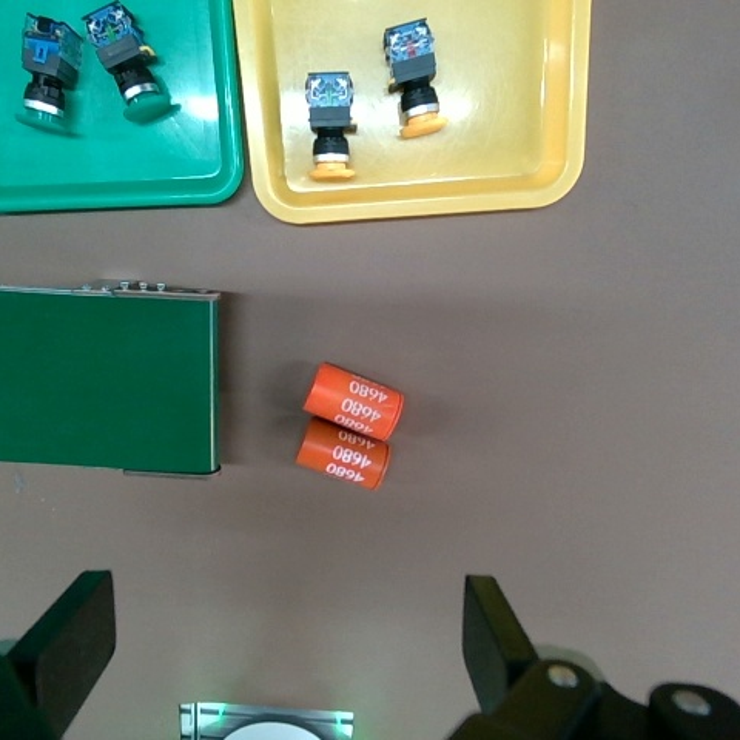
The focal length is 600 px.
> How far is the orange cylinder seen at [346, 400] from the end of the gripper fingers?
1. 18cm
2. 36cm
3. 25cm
2
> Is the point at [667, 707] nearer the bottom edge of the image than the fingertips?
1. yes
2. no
1
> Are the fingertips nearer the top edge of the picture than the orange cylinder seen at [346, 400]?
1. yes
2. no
2
